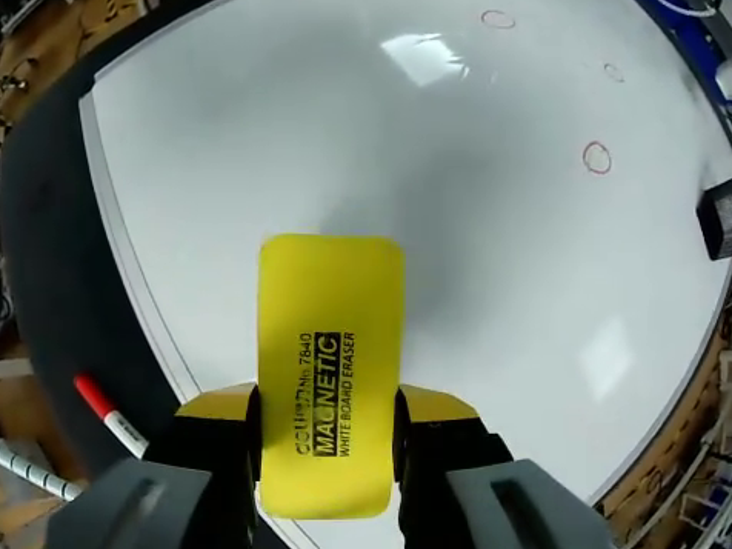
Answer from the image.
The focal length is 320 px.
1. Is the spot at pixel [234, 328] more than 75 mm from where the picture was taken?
yep
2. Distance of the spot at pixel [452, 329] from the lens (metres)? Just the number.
0.188
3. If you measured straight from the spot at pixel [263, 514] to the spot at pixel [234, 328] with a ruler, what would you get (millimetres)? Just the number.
131
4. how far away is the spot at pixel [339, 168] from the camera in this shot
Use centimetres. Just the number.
19.2
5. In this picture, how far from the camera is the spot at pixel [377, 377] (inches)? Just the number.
3.8
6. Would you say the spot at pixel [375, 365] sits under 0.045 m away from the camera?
nope
